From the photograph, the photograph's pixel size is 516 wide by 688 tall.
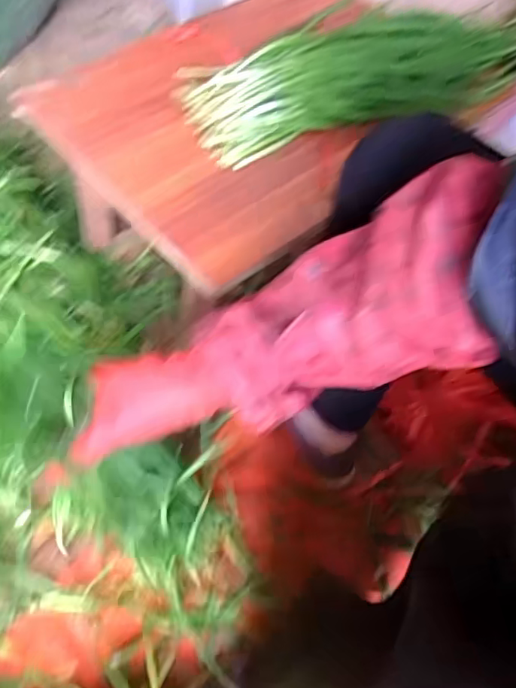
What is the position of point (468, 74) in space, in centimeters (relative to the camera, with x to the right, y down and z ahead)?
(26.3, -35.9, 79.8)

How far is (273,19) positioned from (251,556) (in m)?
0.783

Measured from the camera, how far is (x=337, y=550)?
712 mm

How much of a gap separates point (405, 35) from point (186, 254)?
430mm

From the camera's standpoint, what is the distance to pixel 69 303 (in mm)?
717

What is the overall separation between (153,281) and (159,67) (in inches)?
11.82

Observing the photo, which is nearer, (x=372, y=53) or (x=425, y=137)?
(x=425, y=137)

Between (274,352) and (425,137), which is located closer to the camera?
(274,352)

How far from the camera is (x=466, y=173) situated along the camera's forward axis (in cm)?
33.9

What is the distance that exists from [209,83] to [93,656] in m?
0.665

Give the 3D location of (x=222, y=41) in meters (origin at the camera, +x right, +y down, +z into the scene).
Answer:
(-0.063, -0.428, 0.778)

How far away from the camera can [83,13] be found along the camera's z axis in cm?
121.2

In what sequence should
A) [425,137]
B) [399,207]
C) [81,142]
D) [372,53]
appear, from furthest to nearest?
[372,53] → [81,142] → [425,137] → [399,207]

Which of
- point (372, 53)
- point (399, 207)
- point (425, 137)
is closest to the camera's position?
point (399, 207)

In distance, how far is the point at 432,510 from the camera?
2.466ft

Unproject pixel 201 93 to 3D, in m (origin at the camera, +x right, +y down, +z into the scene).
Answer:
(-0.074, -0.286, 0.622)

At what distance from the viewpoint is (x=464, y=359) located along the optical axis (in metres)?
0.381

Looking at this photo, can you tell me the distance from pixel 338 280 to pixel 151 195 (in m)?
0.285

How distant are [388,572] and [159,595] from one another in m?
0.285

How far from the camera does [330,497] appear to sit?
0.741 meters

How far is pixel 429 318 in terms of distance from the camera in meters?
0.358

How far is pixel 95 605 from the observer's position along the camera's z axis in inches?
23.81
